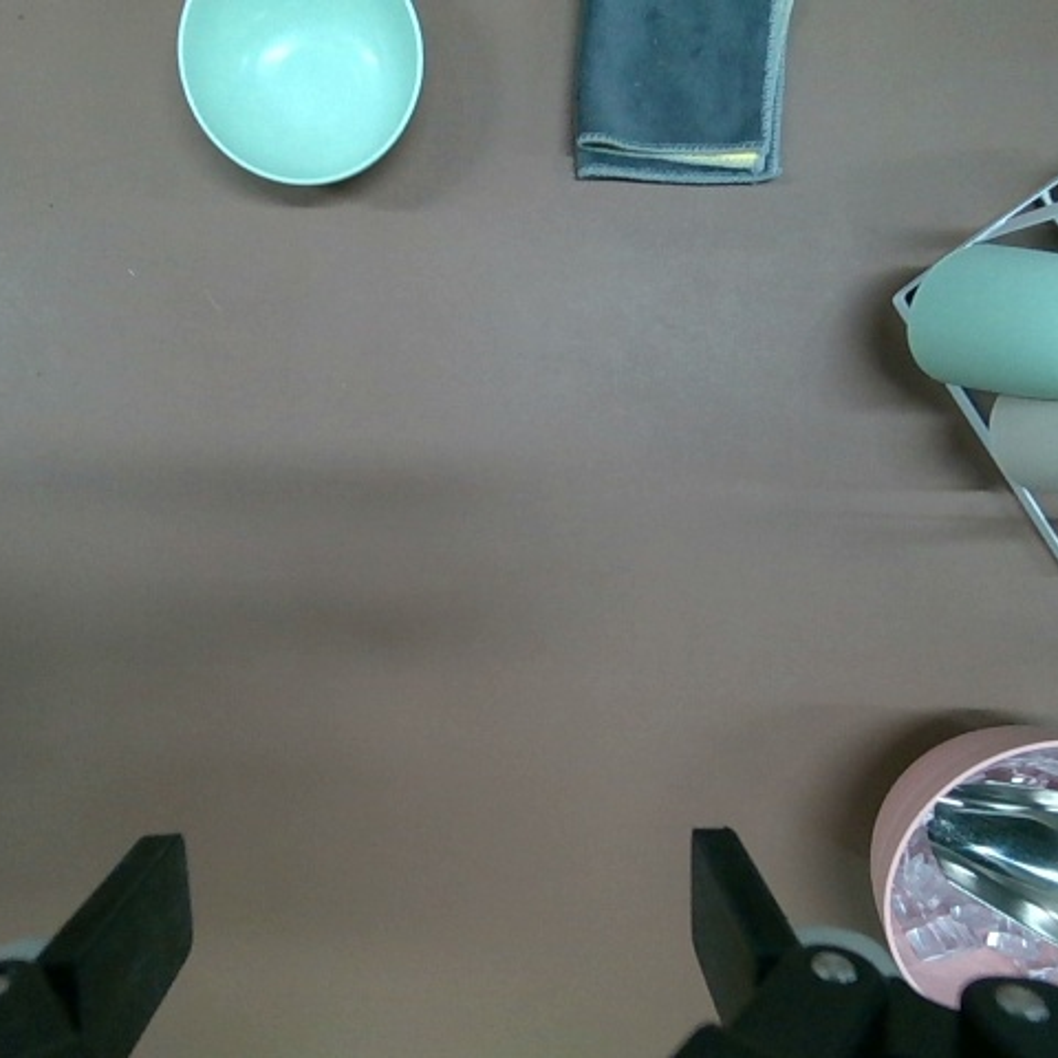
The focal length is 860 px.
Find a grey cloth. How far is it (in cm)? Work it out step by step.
Position in the image: (677, 76)
Edges: (578, 91), (781, 91)
Apparent size = 781 − 578 = 203 px
True size ≈ 11.9 cm
Depth = focal length × true size ÷ apparent size = 860 × 11.9 ÷ 203 = 50.4 cm
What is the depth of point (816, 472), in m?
0.548
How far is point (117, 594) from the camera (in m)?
0.574
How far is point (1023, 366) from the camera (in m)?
0.410
